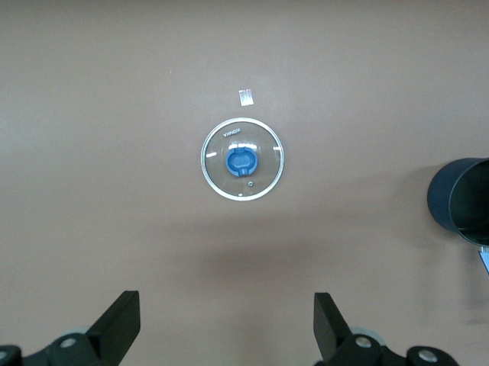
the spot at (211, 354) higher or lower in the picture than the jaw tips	lower
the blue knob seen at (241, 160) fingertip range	43 centimetres
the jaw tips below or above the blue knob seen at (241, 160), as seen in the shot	below
